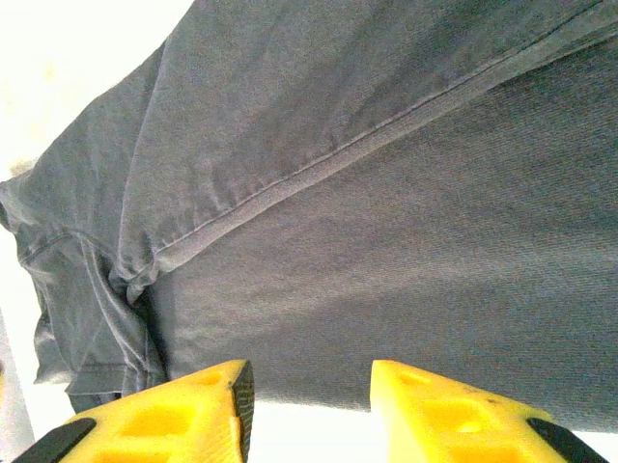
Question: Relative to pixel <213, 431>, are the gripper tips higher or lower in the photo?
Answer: Higher

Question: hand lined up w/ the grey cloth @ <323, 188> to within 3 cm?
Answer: Yes

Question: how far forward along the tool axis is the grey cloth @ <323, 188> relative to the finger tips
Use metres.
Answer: About 0.102 m

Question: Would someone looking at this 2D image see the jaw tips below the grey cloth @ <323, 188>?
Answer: Yes

